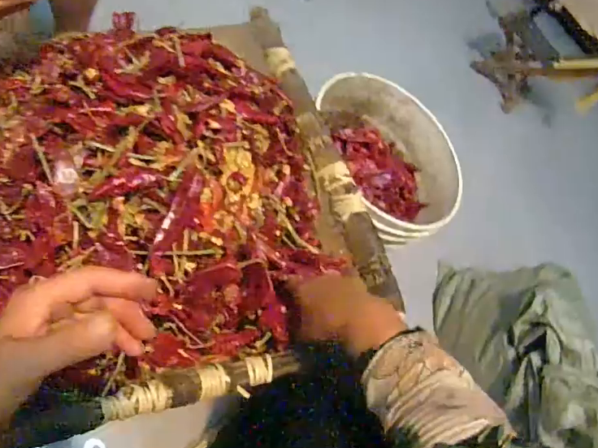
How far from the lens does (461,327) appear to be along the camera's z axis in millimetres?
1062

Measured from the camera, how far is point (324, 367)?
1.656 feet

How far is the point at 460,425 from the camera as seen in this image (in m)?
0.351

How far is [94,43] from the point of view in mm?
625

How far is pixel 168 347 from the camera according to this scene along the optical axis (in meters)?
0.512

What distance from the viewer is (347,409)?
47.1cm

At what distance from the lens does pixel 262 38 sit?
2.666ft
